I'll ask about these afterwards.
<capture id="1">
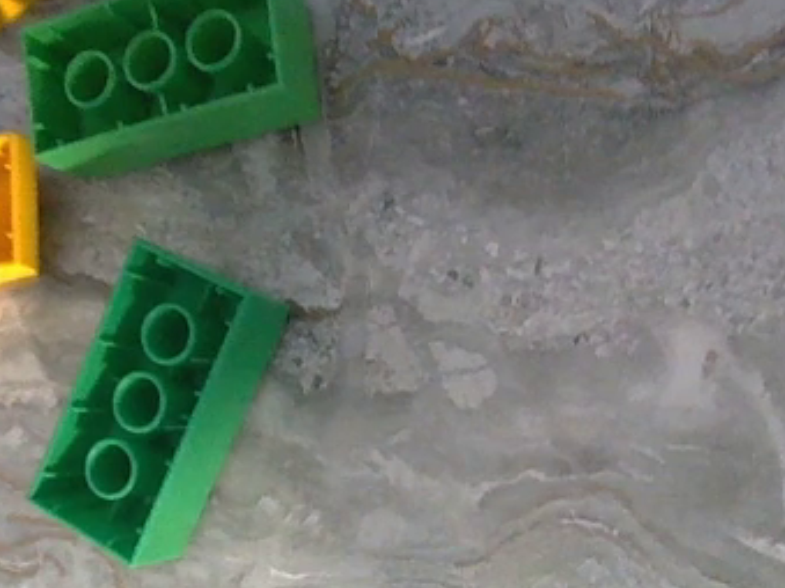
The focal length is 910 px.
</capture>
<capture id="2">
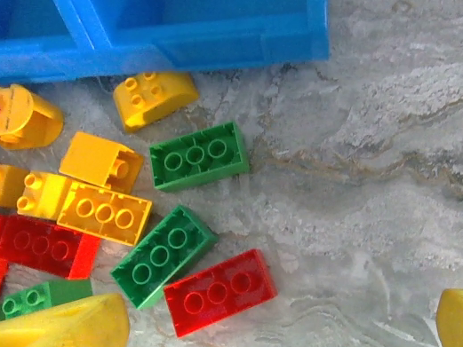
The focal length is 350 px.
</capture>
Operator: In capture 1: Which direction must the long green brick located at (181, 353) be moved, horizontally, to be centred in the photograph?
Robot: right
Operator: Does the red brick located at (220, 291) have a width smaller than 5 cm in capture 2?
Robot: yes
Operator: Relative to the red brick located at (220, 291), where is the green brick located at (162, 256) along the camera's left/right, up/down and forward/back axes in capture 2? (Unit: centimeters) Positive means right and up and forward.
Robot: (-4.1, 1.9, 1.3)
